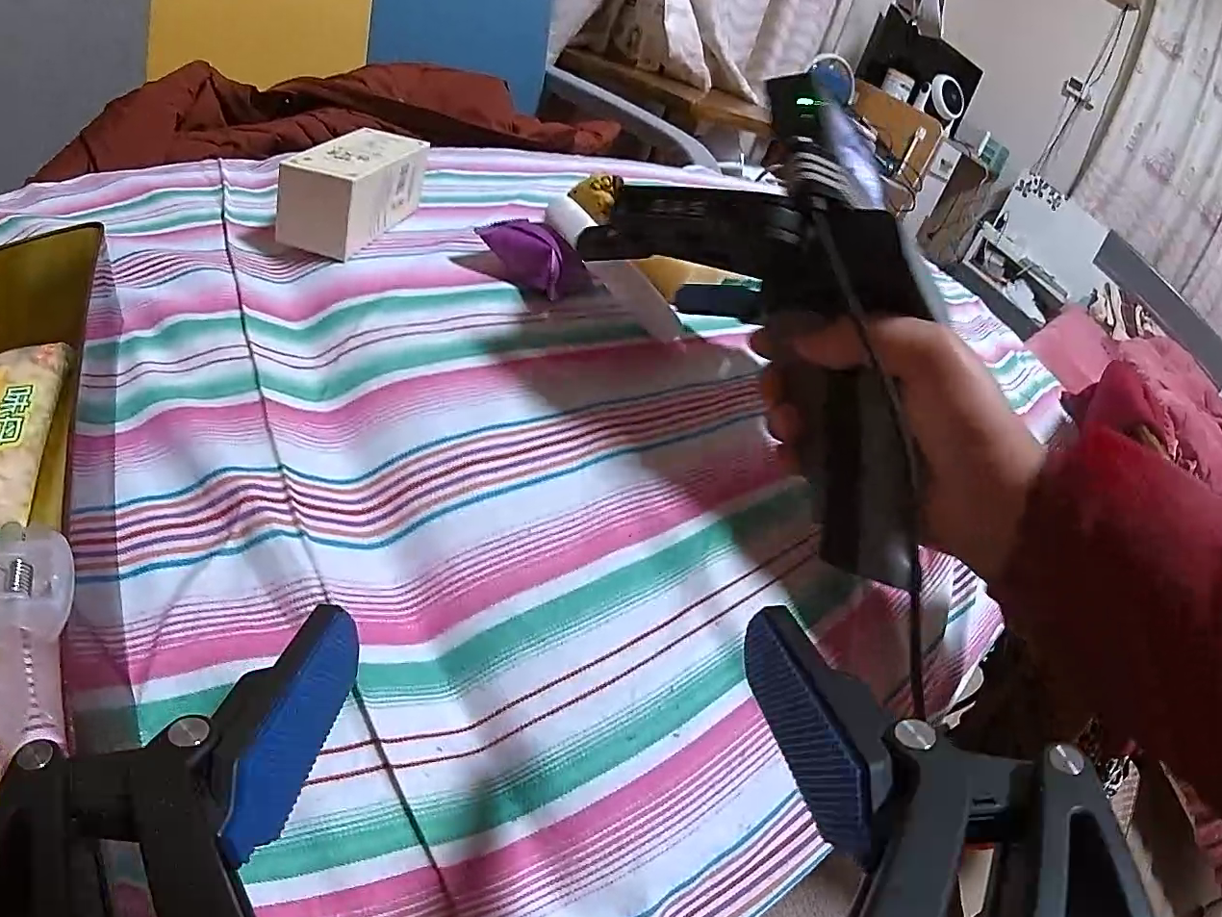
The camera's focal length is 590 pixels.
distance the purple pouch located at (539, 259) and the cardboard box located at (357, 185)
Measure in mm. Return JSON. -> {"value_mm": 108}
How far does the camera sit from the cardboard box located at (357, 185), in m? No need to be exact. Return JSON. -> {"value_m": 0.28}
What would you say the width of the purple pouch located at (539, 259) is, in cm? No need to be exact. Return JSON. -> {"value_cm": 4}
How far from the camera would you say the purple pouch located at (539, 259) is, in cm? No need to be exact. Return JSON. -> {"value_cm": 32}
